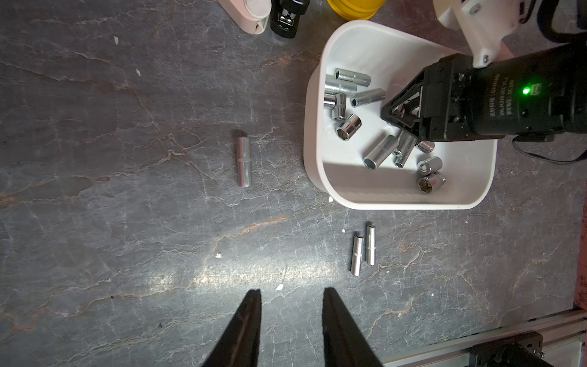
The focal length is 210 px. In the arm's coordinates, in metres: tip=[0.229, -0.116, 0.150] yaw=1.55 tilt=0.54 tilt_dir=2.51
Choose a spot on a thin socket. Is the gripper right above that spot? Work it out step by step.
Thin socket: pixel (386, 146)
Spot straight below the gripper: (250, 226)
Gap right in the picture ≈ 0.169 m
Gap up in the picture ≈ 0.087 m
Picture right, in the arm's axes = (cos(yaw), sin(yaw)) = (cos(1.55), sin(1.55)) = (0.021, 1.000)
Picture up, in the arm's axes = (-sin(yaw), cos(yaw)) = (-1.000, 0.021)
Move = gap right · picture right + gap up · picture up = 0.169 · (0.021, 1.000) + 0.087 · (-1.000, 0.021) = (-0.083, 0.171) m
New position = tip + move = (0.229, -0.116) + (-0.083, 0.171) = (0.146, 0.055) m
Distance to move = √((-0.083)² + 0.171²) = 0.190 m
Lined up (within 0.02 m)? 0.190 ≥ 0.02, so no
